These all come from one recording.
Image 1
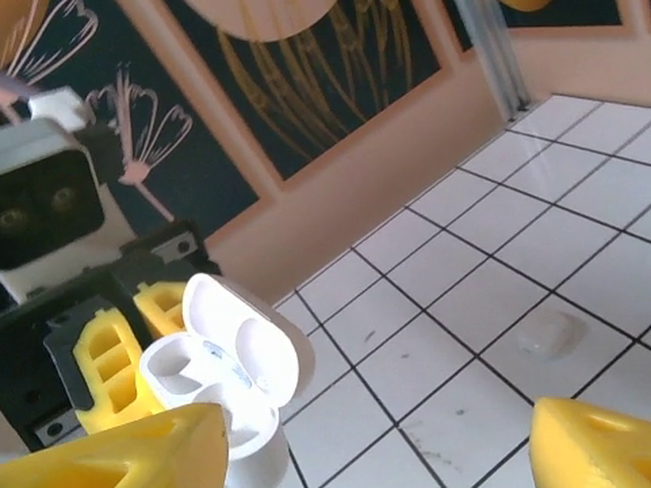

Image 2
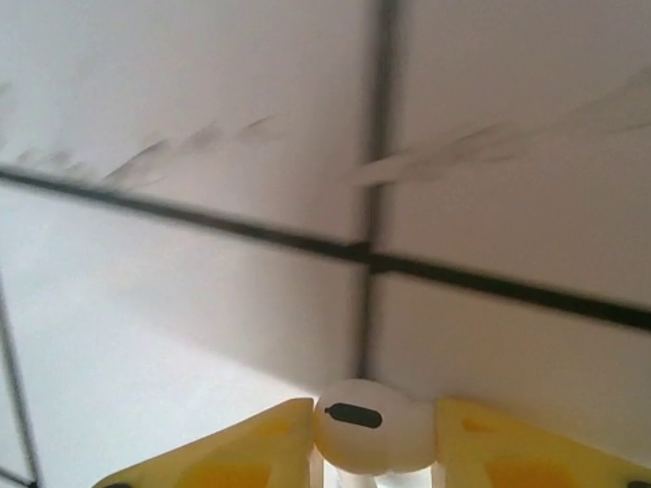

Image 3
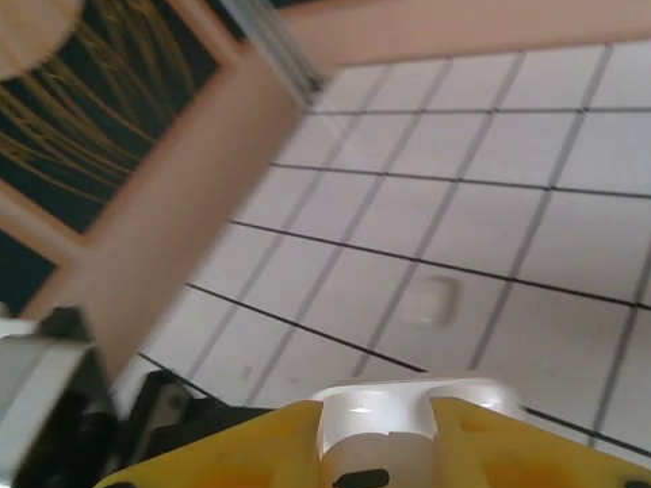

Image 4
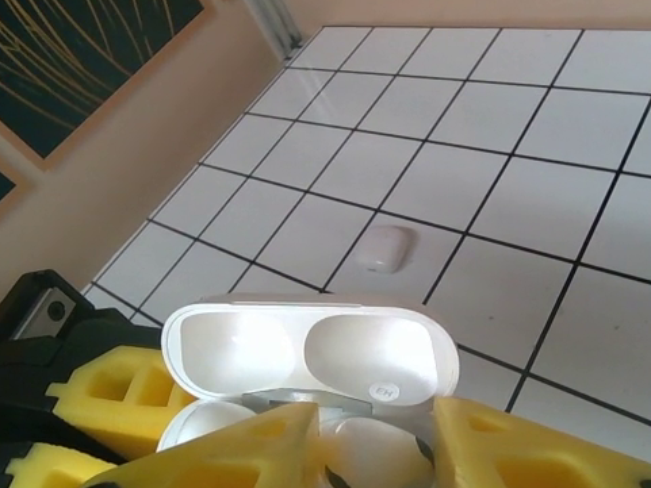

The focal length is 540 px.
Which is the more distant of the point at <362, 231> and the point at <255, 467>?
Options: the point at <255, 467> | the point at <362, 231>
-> the point at <362, 231>
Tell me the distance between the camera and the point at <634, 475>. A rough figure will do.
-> 0.06 m
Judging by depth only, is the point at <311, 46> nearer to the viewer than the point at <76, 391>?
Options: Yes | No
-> No
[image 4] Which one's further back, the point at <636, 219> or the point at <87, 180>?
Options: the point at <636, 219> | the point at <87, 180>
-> the point at <87, 180>
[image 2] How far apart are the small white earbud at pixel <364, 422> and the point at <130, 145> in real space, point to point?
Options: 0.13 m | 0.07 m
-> 0.07 m
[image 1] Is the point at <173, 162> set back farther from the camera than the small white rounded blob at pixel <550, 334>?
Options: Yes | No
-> Yes
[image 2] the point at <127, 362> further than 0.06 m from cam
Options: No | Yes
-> Yes
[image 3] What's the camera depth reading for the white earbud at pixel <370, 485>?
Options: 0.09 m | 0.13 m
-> 0.09 m
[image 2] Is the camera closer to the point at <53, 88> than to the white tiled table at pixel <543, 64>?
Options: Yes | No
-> No
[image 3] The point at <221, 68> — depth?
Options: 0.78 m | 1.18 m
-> 0.78 m
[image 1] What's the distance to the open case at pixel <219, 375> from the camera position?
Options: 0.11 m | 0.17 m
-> 0.17 m
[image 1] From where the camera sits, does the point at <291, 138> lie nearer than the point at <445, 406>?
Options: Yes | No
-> No
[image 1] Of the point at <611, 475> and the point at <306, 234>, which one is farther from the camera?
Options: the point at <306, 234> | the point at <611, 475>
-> the point at <306, 234>
